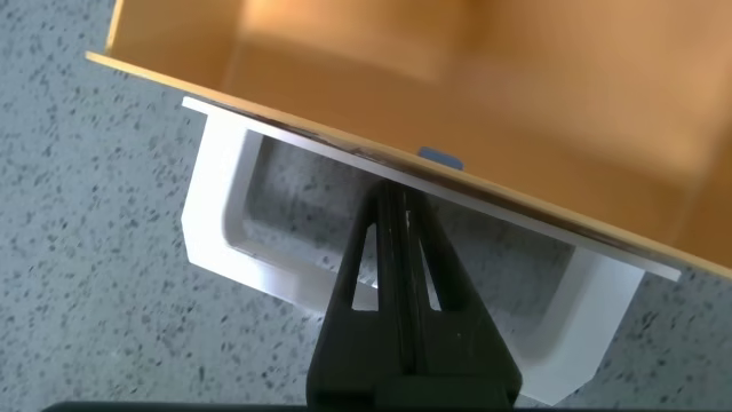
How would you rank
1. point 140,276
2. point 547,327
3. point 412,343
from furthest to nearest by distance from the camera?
point 140,276 → point 547,327 → point 412,343

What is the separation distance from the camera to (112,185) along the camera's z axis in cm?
17.8

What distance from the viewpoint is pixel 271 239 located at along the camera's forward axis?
0.556 feet

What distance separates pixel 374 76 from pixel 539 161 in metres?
0.07

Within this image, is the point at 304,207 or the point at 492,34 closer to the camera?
the point at 492,34

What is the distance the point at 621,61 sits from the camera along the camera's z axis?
133mm

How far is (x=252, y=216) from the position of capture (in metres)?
0.17

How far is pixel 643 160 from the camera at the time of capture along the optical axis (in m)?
0.13

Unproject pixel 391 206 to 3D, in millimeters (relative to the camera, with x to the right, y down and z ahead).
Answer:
(8, -1, 108)

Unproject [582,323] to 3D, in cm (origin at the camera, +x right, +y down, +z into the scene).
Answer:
(7.2, 3.7, 12.1)

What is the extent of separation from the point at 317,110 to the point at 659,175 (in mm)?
131

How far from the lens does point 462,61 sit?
0.465ft

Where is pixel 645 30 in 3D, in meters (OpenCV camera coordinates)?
(0.101, -0.064, 0.132)

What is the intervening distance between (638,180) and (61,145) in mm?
253

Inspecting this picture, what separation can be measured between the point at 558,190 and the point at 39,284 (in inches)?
9.80

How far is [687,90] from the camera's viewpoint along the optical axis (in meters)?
0.13

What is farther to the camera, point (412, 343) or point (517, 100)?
point (517, 100)

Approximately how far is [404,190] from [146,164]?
0.13 m

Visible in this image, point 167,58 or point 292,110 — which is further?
point 292,110

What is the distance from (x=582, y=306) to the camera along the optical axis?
0.395ft

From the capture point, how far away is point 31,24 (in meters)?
0.17

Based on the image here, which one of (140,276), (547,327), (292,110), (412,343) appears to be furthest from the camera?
(140,276)

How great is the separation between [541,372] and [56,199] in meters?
0.23
